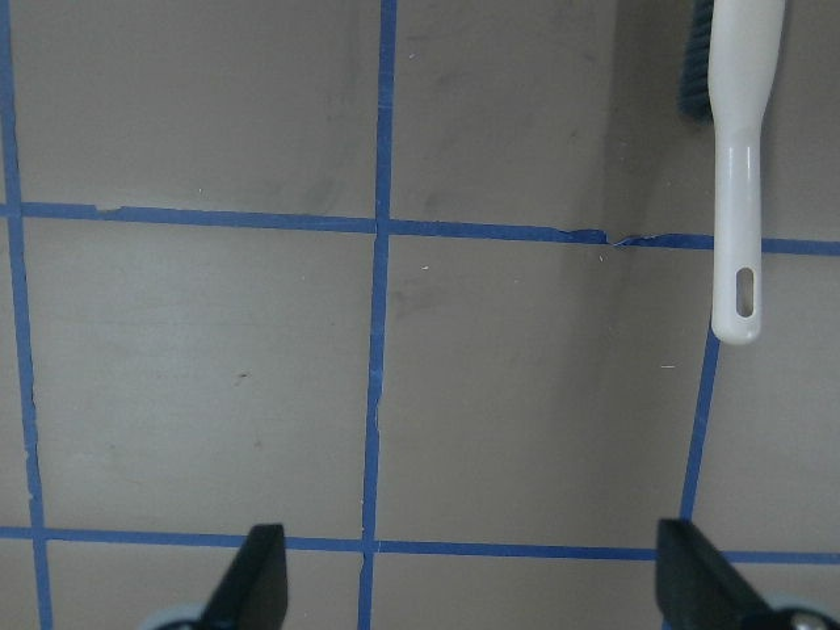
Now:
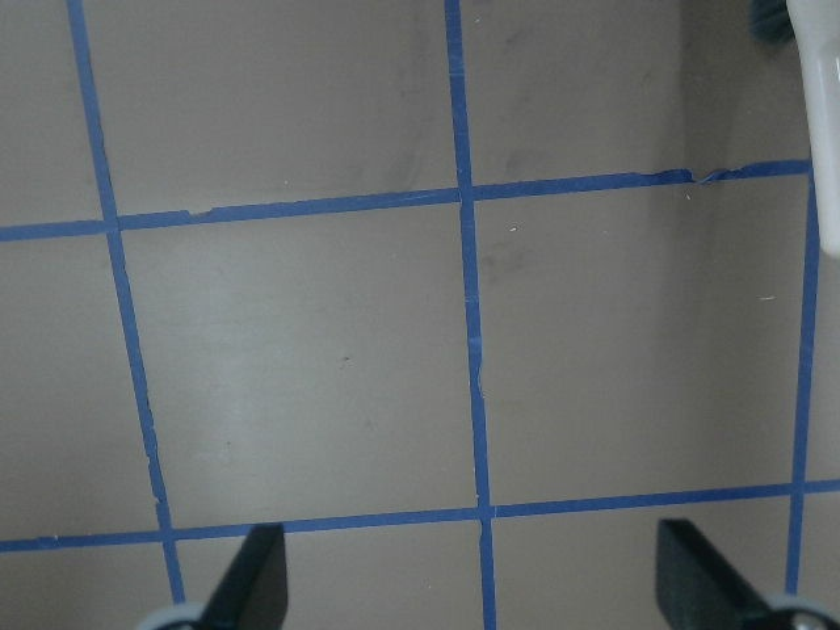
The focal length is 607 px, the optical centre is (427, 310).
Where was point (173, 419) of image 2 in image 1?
[57, 416]
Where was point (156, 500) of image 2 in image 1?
[31, 496]
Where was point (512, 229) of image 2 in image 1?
[425, 267]
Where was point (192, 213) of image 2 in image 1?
[99, 209]
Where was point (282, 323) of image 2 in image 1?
[181, 332]
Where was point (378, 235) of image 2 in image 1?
[289, 256]
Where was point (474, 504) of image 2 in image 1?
[358, 537]
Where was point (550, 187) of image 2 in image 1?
[467, 230]
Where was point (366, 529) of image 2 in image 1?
hidden
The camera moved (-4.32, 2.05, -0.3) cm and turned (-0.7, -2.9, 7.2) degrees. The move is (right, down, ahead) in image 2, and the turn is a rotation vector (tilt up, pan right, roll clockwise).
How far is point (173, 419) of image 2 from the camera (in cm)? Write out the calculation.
Match in image 1: (57, 416)
Lens distortion: small
Corrected for the turn = (57, 416) rotated by (0.7, 2.9, -7.2) degrees = (114, 448)
Disparity in x = 114 − 173 = -59 px
Pixels from centre = 114 − 427 = -313 px
Depth = (focal length × move right − pixels from centre × move ahead) / disparity = (607 × (-4.32) − (-313) × (-0.3)) / (-59) = (-2622.24 − 93.9) / (-59) = -2716.14 / (-59) = 46.0 cm
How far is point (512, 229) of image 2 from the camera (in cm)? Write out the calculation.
Match in image 1: (425, 267)
Lens distortion: small
Corrected for the turn = (425, 267) rotated by (0.7, 2.9, -7.2) degrees = (450, 258)
Disparity in x = 450 − 512 = -62 px
Pixels from centre = 450 − 427 = 23 px
Depth = (focal length × move right − pixels from centre × move ahead) / disparity = (607 × (-4.32) − 23 × (-0.3)) / (-62) = (-2622.24 − (-6.9)) / (-62) = -2615.34 / (-62) = 42.2 cm
